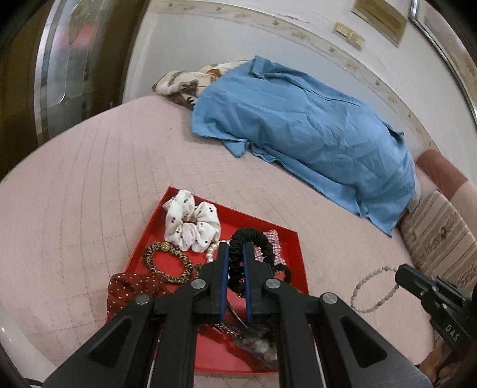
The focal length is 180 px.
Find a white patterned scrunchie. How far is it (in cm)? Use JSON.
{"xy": [186, 235], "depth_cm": 23.4}
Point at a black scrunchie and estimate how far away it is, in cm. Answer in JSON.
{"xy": [246, 235], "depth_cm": 13.1}
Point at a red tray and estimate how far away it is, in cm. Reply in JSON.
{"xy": [217, 355], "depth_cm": 15.1}
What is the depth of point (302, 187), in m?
0.546
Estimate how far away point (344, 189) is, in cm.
60.5
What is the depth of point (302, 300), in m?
0.072
